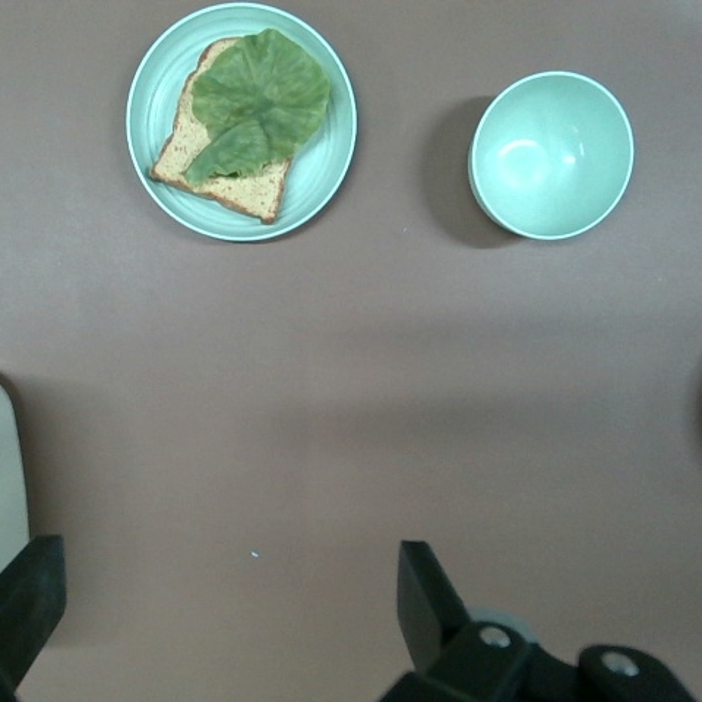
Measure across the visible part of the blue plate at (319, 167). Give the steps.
Real span: about 19.9 cm
Opposite edges: (126, 122), (356, 122)
Apparent span = 356 - 126 = 230 px
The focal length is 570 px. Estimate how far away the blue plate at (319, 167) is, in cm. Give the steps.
Distance from the camera = focal length * real span / apparent span = 570 * 19.9 / 230 = 49.3 cm
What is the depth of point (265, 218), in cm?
49.6
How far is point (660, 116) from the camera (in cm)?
51.4
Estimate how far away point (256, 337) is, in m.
0.54
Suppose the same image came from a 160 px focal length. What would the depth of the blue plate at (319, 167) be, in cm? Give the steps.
Distance from the camera = focal length * real span / apparent span = 160 * 19.9 / 230 = 13.8 cm
